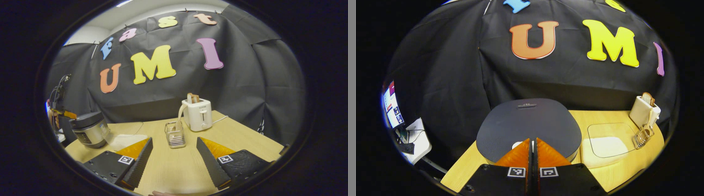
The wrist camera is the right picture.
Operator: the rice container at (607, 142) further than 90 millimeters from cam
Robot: Yes.
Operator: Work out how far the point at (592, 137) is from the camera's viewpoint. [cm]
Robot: About 31.0 centimeters.
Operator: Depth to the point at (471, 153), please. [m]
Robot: About 0.268 meters.
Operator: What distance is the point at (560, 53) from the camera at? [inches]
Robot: About 16.4 inches.
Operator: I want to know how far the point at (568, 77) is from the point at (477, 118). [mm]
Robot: About 701 millimeters.
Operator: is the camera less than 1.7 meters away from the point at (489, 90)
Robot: Yes.
